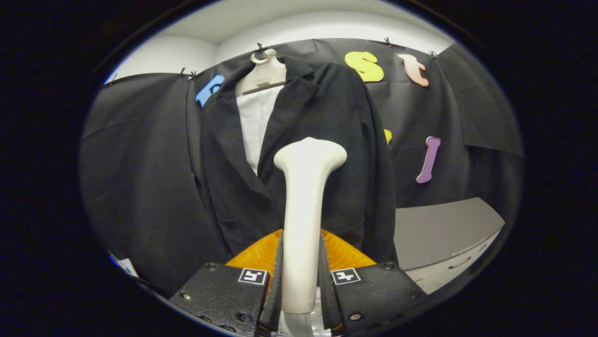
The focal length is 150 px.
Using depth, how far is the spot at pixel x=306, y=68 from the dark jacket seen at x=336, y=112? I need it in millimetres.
Roughly 128 mm in a straight line.

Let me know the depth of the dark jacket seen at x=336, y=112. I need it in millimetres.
Close to 248 mm.

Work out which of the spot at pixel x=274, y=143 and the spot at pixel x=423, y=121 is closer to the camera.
Should be the spot at pixel x=274, y=143.

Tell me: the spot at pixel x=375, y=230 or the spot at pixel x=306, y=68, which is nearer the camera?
The spot at pixel x=306, y=68, by the look of it.

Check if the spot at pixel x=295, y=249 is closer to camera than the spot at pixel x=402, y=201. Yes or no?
yes

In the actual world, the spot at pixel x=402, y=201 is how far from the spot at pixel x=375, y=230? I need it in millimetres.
Around 530 mm.

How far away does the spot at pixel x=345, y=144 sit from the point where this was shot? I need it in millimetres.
It's about 253 mm away.

